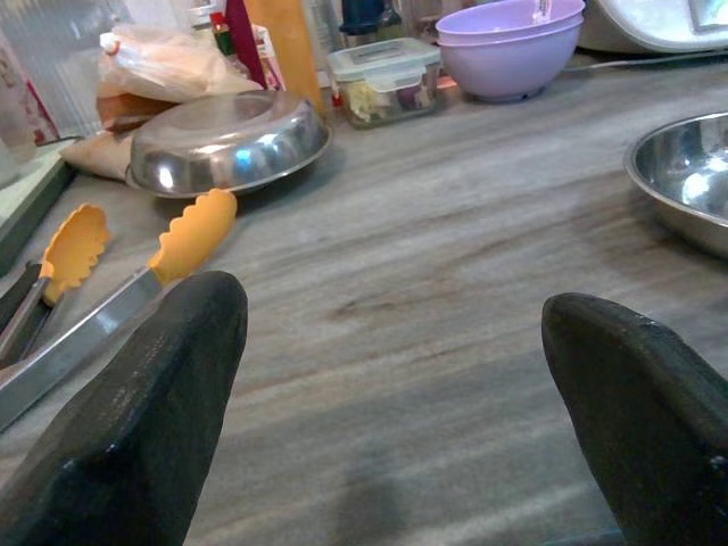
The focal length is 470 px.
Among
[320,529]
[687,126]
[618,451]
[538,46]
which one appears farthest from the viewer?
[538,46]

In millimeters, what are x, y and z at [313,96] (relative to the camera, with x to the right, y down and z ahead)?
(-54, -177, 462)

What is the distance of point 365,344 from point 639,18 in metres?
0.45

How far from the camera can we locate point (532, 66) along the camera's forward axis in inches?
16.86

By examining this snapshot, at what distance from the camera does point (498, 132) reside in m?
0.40

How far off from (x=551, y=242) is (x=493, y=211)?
5.0 cm

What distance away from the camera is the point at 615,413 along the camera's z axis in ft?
0.24

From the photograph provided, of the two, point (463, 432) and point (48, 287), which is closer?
point (463, 432)

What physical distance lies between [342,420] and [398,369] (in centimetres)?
3.2

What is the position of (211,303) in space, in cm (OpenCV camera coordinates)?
(-2.8, 0.6, 8.3)

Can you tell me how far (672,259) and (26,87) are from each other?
0.77m

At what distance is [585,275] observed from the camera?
22.0 centimetres

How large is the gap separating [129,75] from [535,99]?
0.38m

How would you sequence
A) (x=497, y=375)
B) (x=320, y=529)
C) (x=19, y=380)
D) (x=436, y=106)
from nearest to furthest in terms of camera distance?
(x=320, y=529), (x=497, y=375), (x=19, y=380), (x=436, y=106)

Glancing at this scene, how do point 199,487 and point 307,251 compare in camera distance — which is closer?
point 199,487

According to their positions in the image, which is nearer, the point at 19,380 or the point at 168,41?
the point at 19,380

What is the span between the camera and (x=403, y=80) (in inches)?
17.59

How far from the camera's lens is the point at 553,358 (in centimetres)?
9.7

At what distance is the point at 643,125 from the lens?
0.35m

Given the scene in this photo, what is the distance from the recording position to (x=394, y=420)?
17.2 cm

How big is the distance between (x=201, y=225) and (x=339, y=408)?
6.42 inches

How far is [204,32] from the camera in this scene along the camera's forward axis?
1.676 ft

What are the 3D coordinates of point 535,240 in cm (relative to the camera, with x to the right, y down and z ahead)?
(9.2, -1.7, 25.1)
